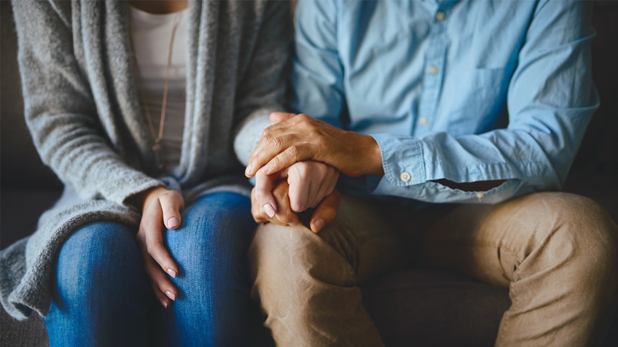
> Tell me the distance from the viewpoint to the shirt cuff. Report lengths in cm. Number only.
66.4
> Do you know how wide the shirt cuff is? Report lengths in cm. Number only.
7.0
